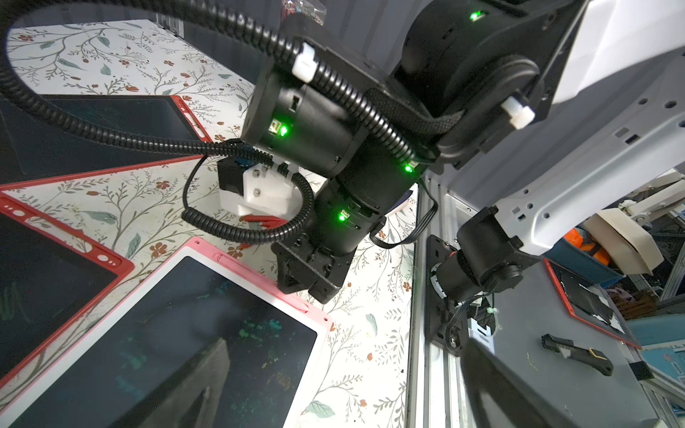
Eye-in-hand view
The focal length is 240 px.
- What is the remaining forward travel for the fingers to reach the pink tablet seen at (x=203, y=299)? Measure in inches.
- 4.6 inches forward.
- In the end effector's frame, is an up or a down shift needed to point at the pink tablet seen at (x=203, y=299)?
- The gripper should go down.
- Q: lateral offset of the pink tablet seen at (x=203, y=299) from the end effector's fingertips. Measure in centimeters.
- About 14.0 centimeters left.
